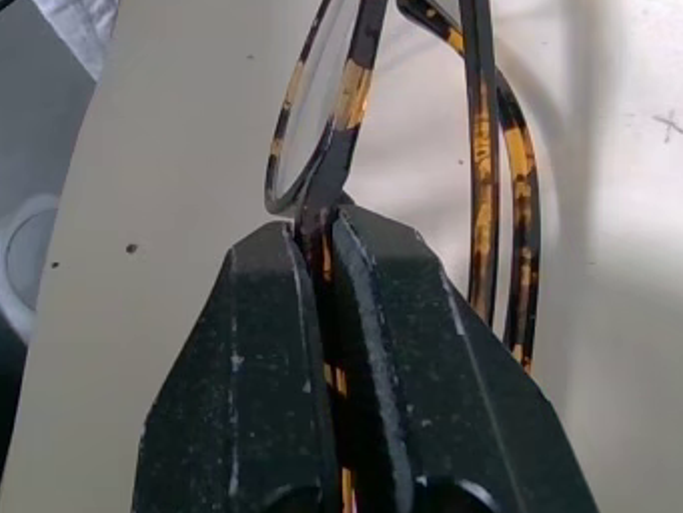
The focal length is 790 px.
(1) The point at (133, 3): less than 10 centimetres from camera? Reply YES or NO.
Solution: NO
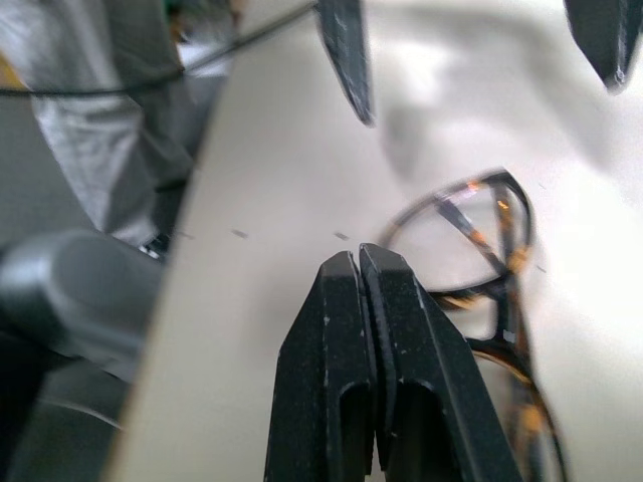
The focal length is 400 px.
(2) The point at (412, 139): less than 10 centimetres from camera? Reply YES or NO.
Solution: NO
